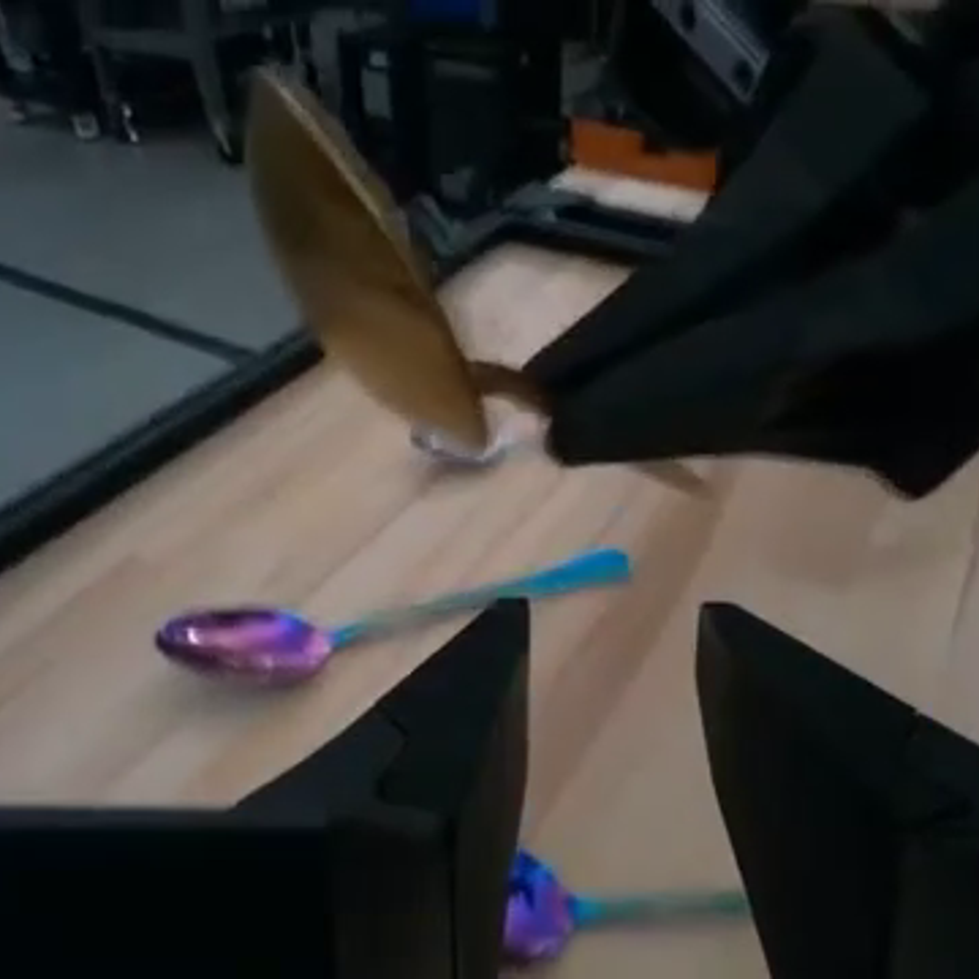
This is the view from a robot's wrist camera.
Prompt: To close the gap between the iridescent purple spoon located at (x=259, y=643) and the teal handle located at (x=599, y=569) by moving only the teal handle located at (x=599, y=569), which way should the arm slide it in the image, right or left? Format: JSON
Response: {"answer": "left"}

Prompt: If you listed the objects in the order a Hebrew reader scans a line, which comes first, the iridescent purple spoon located at (x=259, y=643) or the teal handle located at (x=599, y=569)? Format: JSON
Response: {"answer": "the teal handle"}

